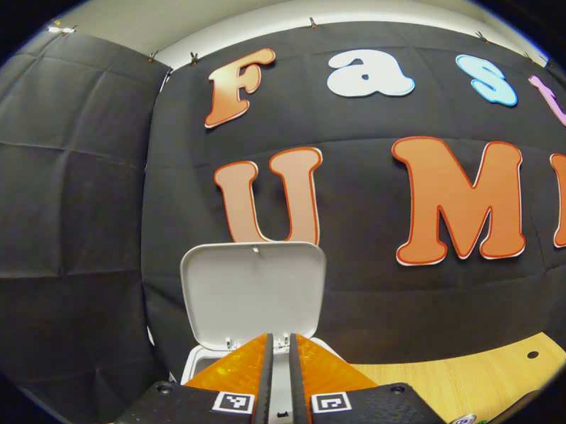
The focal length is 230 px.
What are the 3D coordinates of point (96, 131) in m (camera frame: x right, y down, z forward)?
(-0.664, -0.347, 0.565)

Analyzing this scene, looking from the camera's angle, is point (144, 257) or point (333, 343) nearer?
point (333, 343)

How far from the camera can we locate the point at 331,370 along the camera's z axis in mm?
90

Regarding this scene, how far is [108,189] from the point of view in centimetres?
62.5

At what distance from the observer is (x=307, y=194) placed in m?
0.57

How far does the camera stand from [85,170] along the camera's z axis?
535 millimetres

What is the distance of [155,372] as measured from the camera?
59.2cm

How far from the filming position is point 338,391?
68 mm

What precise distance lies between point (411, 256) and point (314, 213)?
0.28 m

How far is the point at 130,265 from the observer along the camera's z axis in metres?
0.67

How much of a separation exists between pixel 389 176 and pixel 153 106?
1.04 metres

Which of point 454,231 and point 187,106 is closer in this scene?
point 454,231

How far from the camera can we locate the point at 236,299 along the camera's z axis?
0.33 metres

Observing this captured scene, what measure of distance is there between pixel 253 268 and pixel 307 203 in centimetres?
28.3

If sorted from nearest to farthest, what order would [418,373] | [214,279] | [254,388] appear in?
[254,388] → [214,279] → [418,373]

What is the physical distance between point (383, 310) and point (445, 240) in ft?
0.86

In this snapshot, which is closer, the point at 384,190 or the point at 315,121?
the point at 384,190

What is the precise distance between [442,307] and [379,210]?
1.172ft

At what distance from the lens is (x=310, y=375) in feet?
0.28

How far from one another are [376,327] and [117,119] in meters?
1.21

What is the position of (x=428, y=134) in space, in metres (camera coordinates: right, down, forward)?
(0.380, -0.235, 0.476)

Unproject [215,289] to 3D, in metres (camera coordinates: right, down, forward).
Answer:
(-0.105, 0.136, 0.322)

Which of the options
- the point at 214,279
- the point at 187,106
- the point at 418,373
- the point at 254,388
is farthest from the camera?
the point at 187,106
